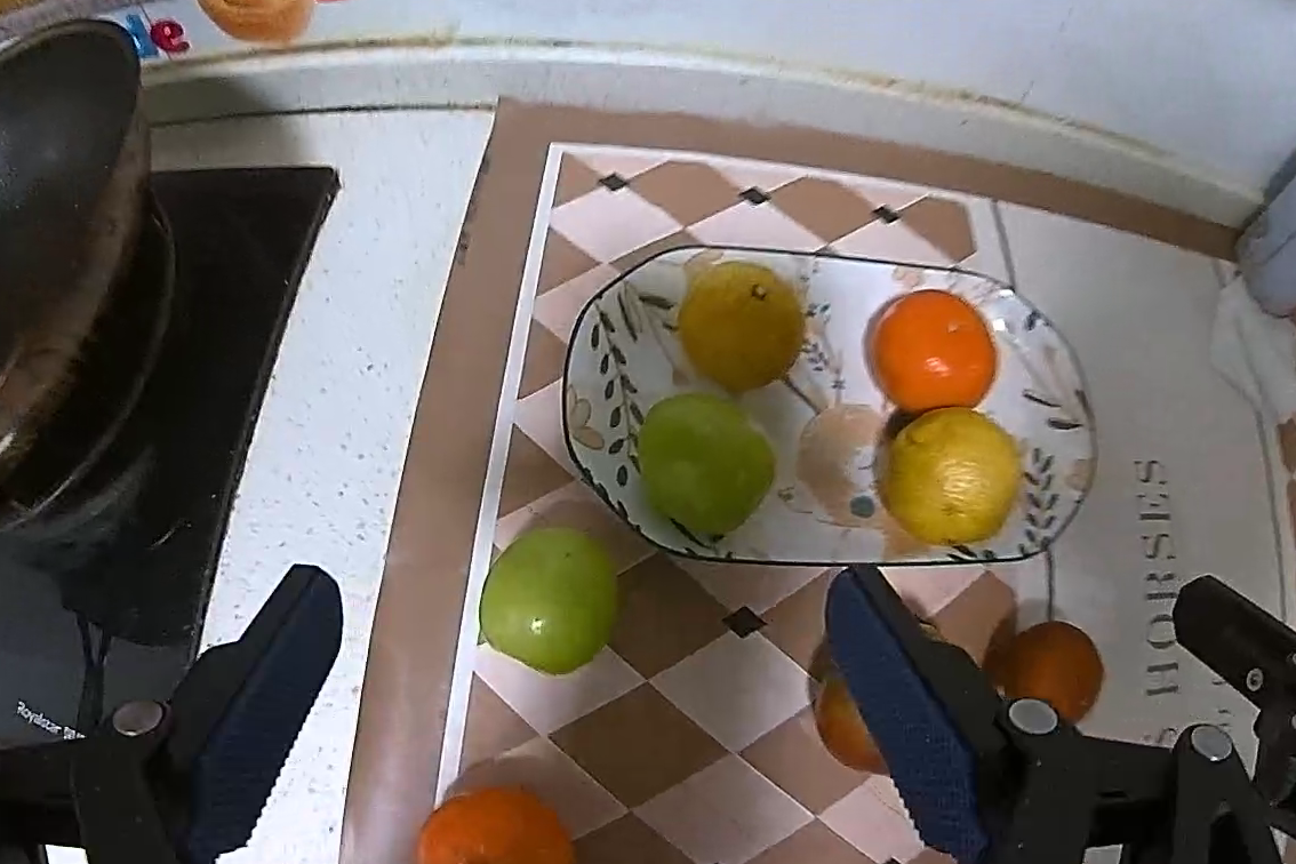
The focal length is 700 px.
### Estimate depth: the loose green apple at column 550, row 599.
25.8cm

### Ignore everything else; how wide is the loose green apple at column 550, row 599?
5.4cm

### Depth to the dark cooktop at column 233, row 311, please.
37.2cm

